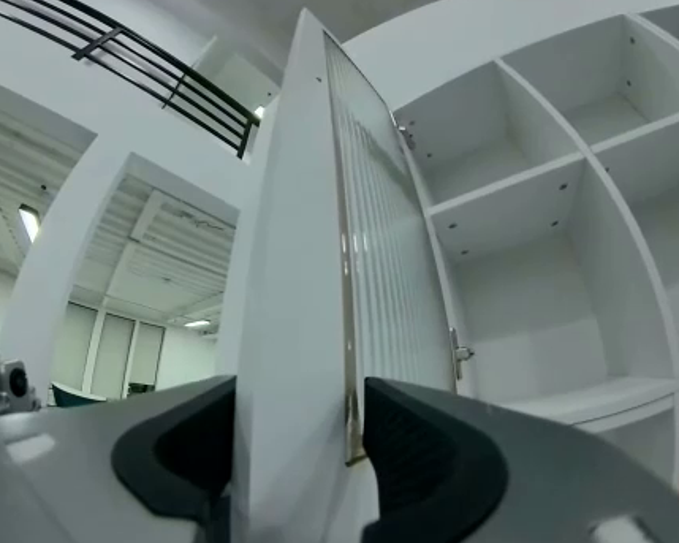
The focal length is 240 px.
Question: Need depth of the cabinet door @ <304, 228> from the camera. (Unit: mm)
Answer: About 111 millimeters

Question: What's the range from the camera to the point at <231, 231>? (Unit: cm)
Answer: About 199 centimeters

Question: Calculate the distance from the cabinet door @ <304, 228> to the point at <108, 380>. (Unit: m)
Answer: About 7.13 meters

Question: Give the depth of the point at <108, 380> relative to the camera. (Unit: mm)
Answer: About 3870 millimeters

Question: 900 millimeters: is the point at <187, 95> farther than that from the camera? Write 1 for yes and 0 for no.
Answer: 1

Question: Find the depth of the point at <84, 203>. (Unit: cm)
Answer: About 68 centimeters

